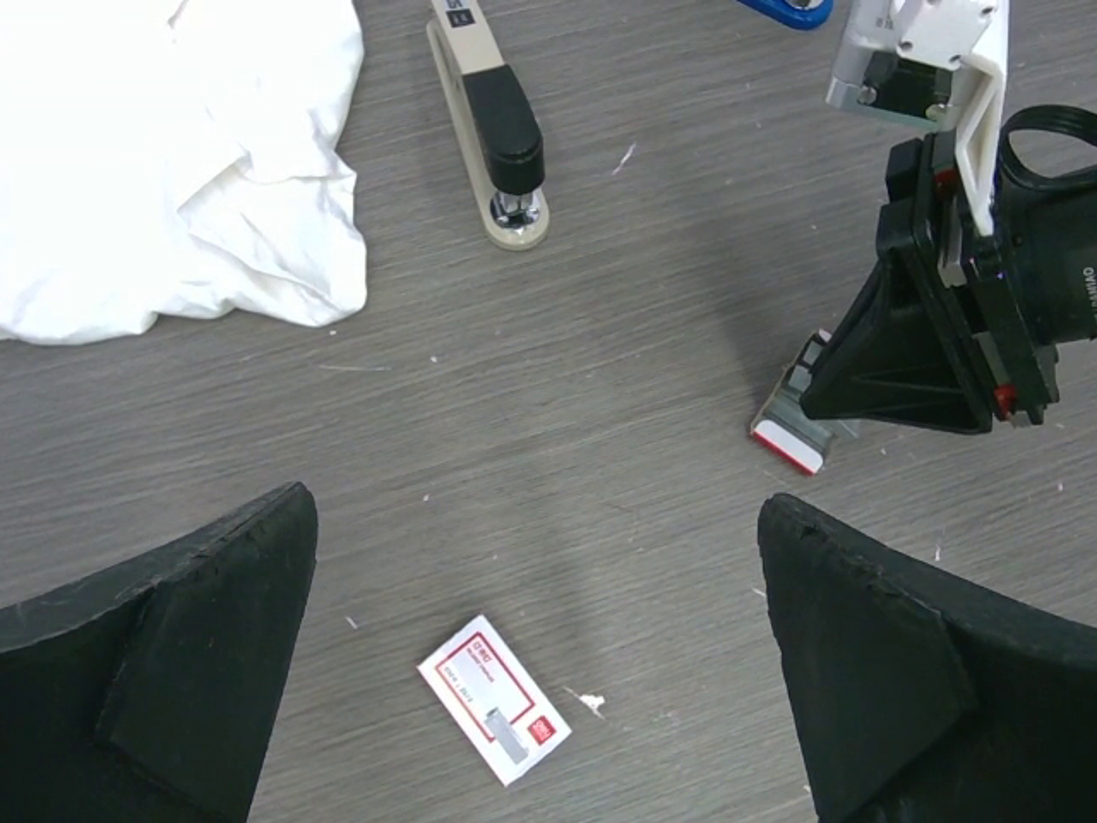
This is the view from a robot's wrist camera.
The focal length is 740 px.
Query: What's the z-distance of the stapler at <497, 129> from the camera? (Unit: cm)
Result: Approximately 34.7 cm.
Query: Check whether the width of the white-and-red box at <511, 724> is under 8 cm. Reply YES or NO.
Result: YES.
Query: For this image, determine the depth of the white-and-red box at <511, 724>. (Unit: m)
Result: Close to 0.337 m.
